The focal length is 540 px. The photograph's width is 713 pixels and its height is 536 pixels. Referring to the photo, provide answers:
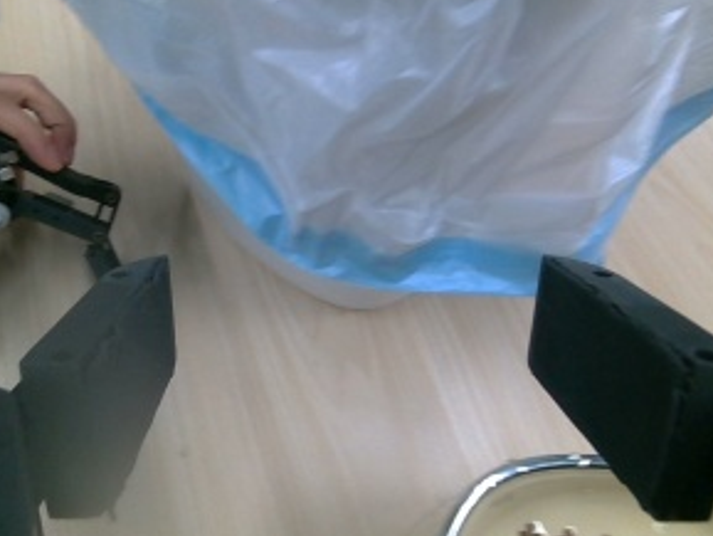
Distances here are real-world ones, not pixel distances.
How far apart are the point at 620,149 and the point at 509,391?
188mm

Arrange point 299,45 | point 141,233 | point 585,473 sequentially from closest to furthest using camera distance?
point 299,45 → point 585,473 → point 141,233

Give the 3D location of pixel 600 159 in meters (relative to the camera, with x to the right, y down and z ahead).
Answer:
(0.065, -0.029, 0.149)

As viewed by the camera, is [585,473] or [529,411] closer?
[585,473]

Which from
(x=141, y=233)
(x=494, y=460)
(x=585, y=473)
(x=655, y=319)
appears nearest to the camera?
(x=655, y=319)

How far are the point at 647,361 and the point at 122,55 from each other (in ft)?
0.494

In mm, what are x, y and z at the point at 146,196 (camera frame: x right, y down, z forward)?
(-139, -47, 342)

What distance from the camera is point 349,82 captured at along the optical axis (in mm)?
126

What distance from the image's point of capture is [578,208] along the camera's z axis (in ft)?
0.517

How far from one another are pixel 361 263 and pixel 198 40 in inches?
3.69

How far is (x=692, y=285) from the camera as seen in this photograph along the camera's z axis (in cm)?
35.0

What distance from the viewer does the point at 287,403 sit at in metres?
0.296

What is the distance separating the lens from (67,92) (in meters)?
0.372

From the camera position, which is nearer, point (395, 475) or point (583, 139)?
point (583, 139)

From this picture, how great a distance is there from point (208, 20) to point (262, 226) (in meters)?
0.078

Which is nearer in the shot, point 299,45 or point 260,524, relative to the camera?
point 299,45

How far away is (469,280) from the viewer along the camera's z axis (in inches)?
7.66

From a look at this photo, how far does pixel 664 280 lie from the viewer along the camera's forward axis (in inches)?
13.76

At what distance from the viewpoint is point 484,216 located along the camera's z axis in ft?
0.584

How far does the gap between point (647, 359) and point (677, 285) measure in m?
0.313

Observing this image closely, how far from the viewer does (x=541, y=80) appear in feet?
0.428

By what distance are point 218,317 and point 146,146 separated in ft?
0.450

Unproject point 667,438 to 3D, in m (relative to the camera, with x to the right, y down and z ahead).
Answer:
(0.041, 0.022, 0.075)
